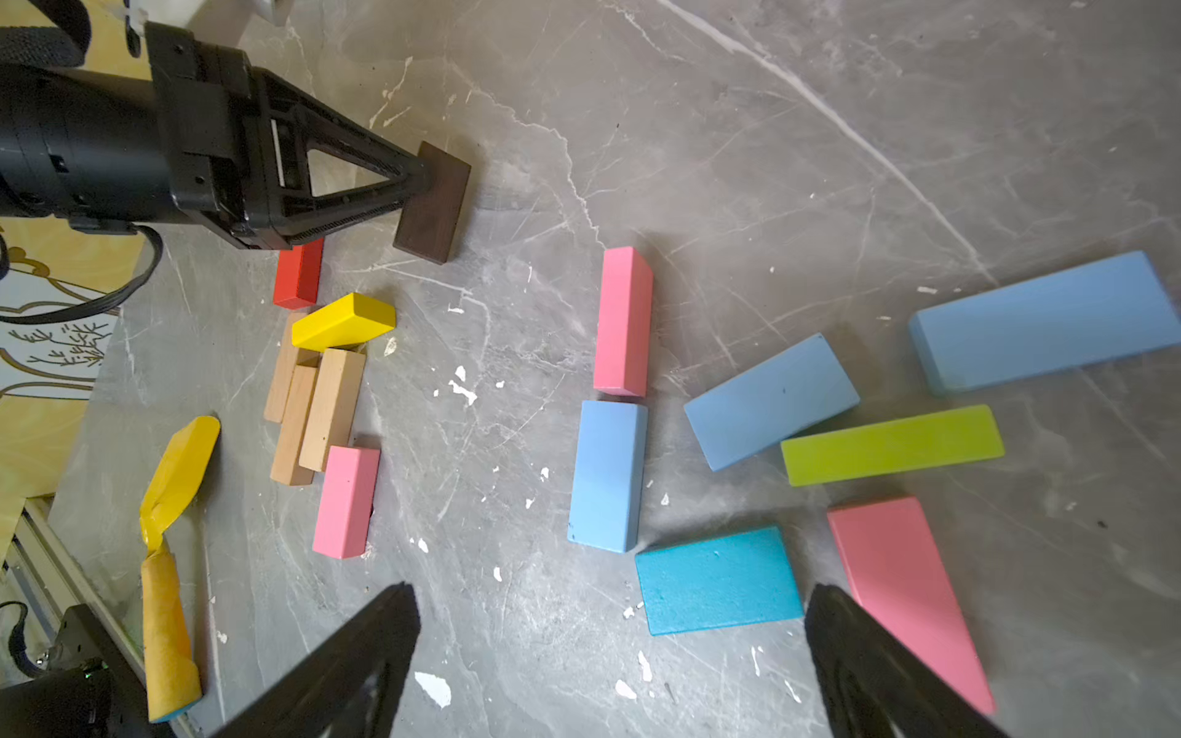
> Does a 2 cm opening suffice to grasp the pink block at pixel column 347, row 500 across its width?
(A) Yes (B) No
(B) No
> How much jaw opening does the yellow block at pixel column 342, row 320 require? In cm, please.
3.2 cm
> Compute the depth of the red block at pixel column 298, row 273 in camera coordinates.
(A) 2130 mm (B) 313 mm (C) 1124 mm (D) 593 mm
(B) 313 mm
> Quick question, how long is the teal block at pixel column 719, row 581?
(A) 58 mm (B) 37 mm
(A) 58 mm
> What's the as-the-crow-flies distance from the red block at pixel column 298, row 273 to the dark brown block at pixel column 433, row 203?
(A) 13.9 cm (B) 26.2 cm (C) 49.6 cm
(A) 13.9 cm
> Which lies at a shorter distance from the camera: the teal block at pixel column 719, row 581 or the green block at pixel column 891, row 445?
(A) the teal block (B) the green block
(B) the green block
